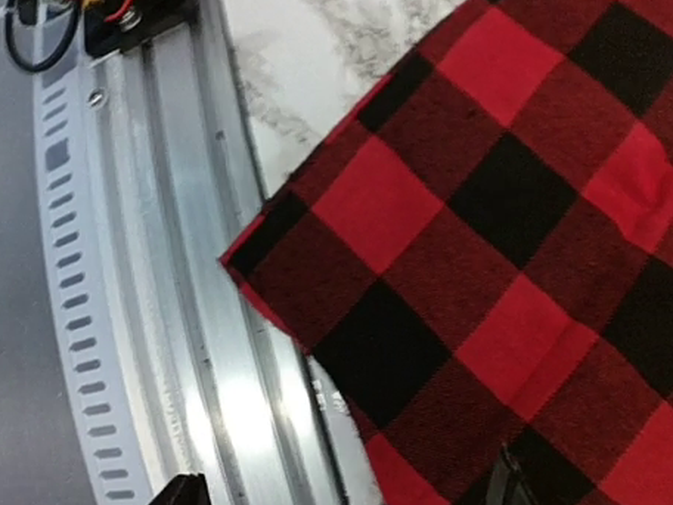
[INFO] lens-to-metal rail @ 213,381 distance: 20.9 centimetres
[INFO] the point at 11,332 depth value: 23.9 centimetres
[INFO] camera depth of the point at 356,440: 19.1 centimetres
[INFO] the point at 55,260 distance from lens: 23.6 centimetres
